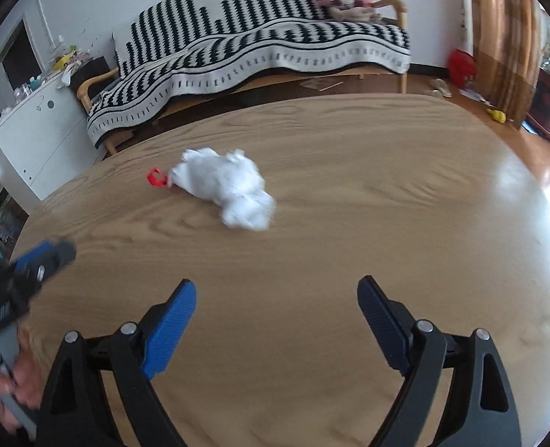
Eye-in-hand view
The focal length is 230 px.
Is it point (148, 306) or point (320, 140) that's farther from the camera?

point (320, 140)

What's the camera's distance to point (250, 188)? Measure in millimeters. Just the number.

193

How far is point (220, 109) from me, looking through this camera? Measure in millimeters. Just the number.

1308

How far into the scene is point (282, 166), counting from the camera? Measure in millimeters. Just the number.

225

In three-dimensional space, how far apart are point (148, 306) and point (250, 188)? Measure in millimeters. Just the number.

137

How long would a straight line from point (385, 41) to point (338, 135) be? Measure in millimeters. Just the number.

854

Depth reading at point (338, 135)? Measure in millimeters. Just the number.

241

